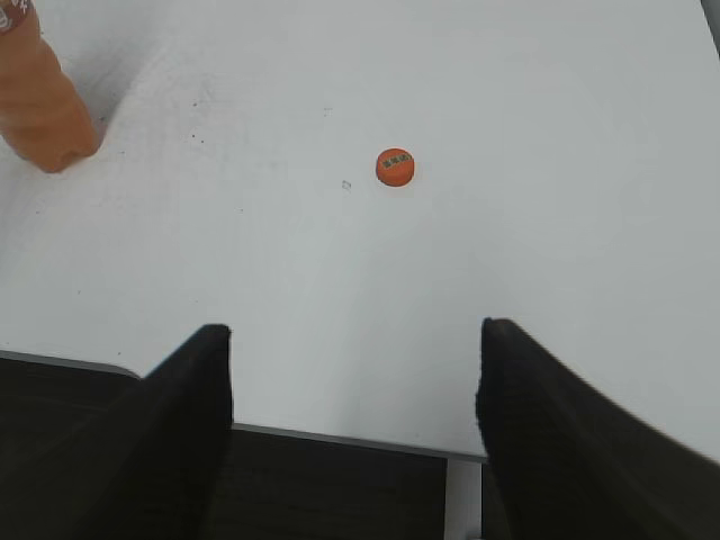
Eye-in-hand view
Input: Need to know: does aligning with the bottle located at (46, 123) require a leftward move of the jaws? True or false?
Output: true
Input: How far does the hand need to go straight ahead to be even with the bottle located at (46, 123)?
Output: 29.1 cm
